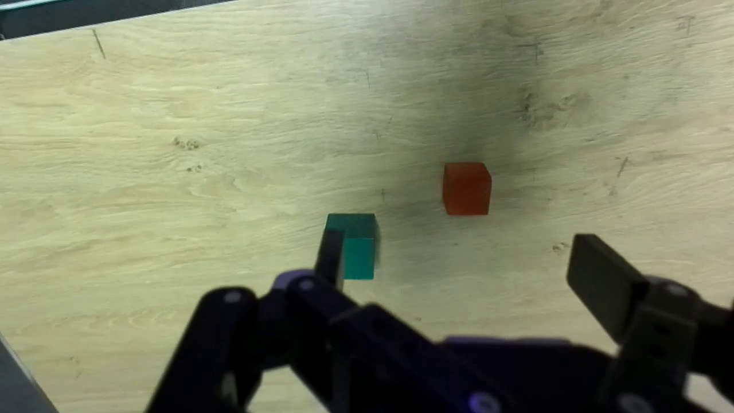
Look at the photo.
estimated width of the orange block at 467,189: 4.6 cm
